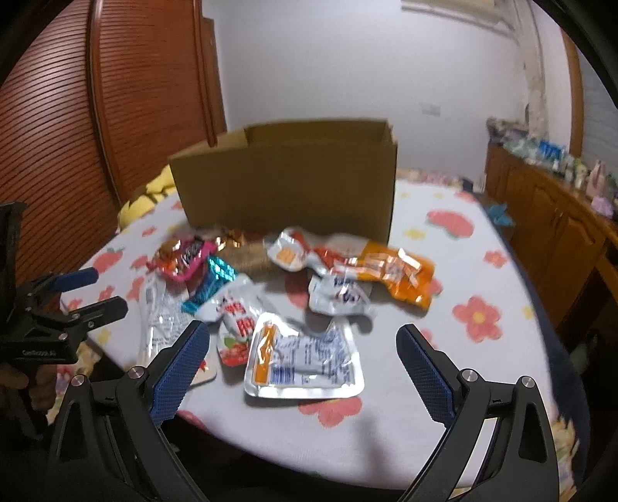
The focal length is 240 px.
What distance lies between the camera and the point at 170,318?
19.8cm

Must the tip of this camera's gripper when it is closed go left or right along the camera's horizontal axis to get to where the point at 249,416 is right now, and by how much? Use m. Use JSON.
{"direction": "left", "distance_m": 0.038}

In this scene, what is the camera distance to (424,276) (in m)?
0.215

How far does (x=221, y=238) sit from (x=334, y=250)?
0.500ft

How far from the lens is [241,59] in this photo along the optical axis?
1646mm

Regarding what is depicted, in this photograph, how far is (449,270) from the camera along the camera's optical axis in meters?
0.226

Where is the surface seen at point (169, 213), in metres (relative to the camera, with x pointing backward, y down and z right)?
(-0.428, -0.087, -0.272)

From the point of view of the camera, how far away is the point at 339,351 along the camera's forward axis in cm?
16.4

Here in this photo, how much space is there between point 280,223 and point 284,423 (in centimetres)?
23.1

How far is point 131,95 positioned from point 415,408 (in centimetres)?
123.5

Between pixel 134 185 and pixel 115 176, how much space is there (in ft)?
0.367

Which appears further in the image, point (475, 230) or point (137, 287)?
point (475, 230)

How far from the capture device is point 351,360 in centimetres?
16.2

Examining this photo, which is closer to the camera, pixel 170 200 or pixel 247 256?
pixel 247 256

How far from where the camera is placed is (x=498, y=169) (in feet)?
4.434

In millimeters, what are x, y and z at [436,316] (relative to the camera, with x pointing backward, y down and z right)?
(-185, 54, 120)

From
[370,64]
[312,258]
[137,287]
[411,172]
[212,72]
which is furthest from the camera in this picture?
[212,72]

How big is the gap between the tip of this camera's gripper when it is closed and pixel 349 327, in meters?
0.066

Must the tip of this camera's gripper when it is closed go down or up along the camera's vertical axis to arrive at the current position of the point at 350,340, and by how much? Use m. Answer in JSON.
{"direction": "down", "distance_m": 0.028}

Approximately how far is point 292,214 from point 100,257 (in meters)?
0.377

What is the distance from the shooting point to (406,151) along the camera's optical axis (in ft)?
6.005

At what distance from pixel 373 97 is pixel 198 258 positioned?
2052mm

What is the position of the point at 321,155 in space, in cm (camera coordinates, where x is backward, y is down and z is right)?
(-22.6, -10.2, 2.0)

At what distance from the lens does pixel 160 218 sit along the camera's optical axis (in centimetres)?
41.5

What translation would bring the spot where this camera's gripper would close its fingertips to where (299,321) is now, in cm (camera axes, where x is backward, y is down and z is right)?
(-7.3, 2.0, -0.4)

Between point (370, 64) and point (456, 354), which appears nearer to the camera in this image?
point (456, 354)

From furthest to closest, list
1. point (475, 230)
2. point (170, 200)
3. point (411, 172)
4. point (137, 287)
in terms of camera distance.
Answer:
point (411, 172), point (170, 200), point (475, 230), point (137, 287)
